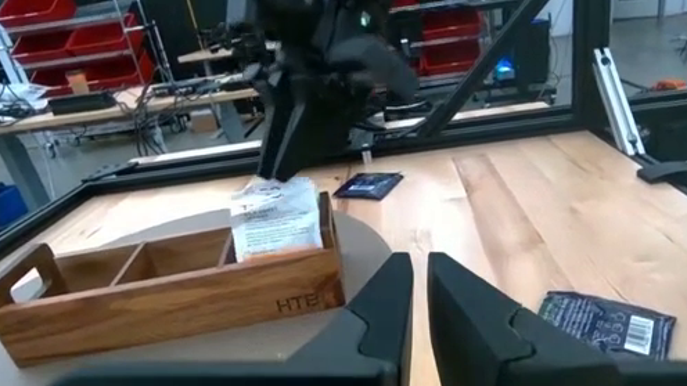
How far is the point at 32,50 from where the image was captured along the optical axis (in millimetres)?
4483

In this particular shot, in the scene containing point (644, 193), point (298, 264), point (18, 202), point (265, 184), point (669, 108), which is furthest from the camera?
point (18, 202)

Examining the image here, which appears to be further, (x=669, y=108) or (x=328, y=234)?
(x=669, y=108)

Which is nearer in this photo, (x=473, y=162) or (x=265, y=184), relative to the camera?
(x=265, y=184)

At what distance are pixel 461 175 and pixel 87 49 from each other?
465.5cm

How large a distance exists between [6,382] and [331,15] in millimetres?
342

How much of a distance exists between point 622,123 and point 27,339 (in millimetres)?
612

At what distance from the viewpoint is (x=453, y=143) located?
62.2cm

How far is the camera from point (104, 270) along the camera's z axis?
1.256 ft

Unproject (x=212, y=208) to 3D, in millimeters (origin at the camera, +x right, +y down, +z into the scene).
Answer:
(-159, 19, 562)

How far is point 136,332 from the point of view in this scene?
32.8 cm

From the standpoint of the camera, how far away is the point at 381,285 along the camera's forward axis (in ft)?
0.277

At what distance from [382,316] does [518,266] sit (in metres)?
0.301

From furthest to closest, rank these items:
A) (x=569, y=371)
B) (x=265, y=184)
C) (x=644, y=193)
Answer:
(x=644, y=193) → (x=265, y=184) → (x=569, y=371)

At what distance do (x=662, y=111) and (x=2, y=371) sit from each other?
2.459 feet

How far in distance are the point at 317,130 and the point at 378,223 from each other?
0.151 m

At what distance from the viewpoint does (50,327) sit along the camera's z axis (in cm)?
32.4

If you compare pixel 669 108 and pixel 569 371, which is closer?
pixel 569 371

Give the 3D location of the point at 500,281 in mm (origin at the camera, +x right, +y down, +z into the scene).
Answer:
(118, 66, 327)

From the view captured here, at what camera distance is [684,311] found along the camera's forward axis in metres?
0.263

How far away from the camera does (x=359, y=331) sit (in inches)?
2.64

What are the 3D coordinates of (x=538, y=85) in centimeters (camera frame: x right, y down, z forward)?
(154.7, -85.9, 345.2)

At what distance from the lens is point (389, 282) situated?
86 mm
